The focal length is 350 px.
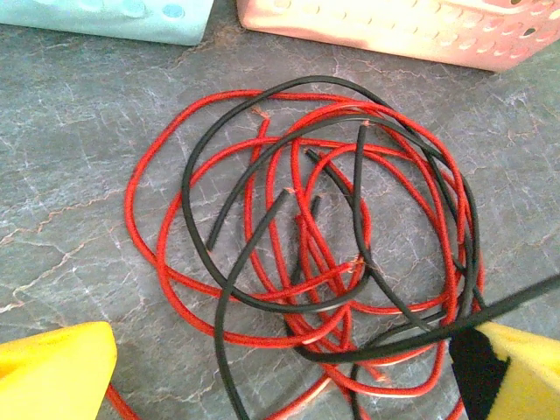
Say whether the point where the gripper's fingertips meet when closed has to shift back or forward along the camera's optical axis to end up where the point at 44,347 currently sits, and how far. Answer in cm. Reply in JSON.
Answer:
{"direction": "back", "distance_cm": 1.8}

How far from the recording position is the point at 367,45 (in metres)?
0.19

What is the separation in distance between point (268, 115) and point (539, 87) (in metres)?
0.22

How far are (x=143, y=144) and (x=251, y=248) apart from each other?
0.06 meters

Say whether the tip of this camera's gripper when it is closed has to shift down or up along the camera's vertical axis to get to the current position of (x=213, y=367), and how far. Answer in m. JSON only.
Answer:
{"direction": "down", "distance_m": 0.024}

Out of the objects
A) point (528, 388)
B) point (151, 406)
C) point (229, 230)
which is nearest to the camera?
point (528, 388)

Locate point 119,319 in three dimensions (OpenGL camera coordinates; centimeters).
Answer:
(-5.6, -3.9, -12.2)

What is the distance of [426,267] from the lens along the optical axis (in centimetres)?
17.5

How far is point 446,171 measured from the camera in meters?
0.20

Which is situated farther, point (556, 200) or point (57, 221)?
point (556, 200)

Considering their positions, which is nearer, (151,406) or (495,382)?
(495,382)

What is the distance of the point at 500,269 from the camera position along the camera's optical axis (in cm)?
19.3

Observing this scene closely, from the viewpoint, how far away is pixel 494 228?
0.20 m

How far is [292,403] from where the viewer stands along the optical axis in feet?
0.44

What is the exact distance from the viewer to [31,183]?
0.405 ft

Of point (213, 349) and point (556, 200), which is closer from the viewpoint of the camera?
point (213, 349)

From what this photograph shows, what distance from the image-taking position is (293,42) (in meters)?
0.18

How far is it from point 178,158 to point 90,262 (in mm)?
52

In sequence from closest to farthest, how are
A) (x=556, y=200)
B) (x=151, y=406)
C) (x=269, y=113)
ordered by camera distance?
(x=151, y=406) → (x=269, y=113) → (x=556, y=200)

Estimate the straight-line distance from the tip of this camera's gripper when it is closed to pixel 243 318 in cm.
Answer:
4.7

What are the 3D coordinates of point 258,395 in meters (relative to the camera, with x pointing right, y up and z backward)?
(-0.007, -0.071, -0.132)

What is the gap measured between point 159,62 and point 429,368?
18.8 cm

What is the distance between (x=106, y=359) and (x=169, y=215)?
0.06 meters

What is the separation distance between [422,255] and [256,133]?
0.341 ft

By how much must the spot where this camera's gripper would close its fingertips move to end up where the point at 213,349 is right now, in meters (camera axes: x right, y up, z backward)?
(-0.025, -0.018, -0.037)

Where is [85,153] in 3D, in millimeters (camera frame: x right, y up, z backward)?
(-74, 22, -133)

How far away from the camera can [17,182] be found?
4.81 inches
